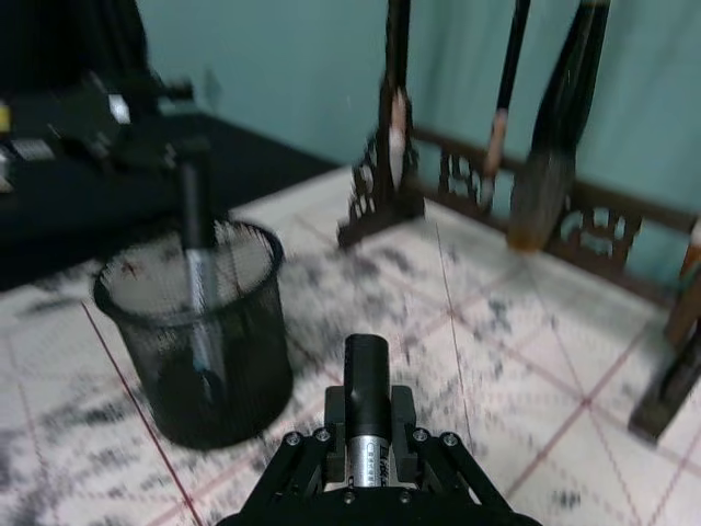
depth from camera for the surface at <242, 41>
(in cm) The camera is 57.0 centimetres from the surface at <242, 41>.
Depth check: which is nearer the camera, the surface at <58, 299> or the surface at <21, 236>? The surface at <58, 299>, it seems.
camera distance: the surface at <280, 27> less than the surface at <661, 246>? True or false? false
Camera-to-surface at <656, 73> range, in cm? Roughly 28.9 centimetres from the viewpoint.
